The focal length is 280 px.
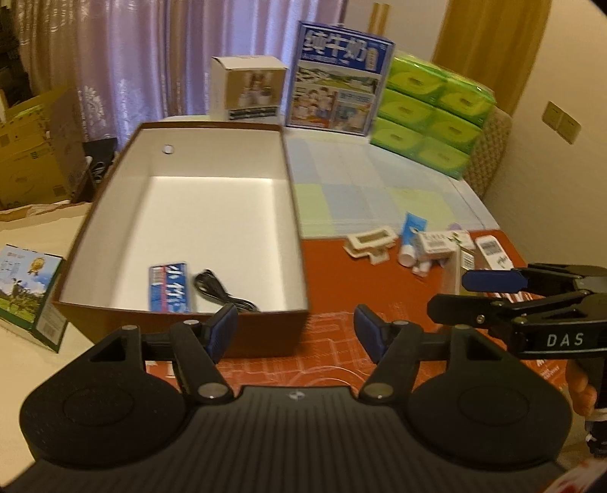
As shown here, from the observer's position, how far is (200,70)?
1.245 m

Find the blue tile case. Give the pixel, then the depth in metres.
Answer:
(169, 286), 0.316 metres

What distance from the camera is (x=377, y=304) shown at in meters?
0.388

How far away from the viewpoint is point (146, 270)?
0.362 m

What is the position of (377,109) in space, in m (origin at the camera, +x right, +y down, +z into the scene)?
(0.211, -0.341, 0.659)

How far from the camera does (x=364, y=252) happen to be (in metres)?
0.436

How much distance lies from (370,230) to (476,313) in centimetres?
32.7

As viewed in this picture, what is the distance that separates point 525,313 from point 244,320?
0.669 feet

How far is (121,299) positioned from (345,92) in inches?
25.77

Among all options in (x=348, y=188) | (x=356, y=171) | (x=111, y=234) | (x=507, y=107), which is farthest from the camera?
(x=507, y=107)

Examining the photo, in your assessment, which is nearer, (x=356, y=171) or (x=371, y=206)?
(x=371, y=206)

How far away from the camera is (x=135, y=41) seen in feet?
3.368

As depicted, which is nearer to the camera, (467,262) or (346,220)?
(467,262)

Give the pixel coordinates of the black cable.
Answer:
(224, 292)

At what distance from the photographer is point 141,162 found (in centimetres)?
42.8

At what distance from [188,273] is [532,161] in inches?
48.06

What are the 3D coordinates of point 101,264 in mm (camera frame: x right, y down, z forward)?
(-248, 31, 297)

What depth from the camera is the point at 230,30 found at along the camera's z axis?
1.137 m

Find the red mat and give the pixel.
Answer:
(379,281)

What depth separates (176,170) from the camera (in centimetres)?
49.1
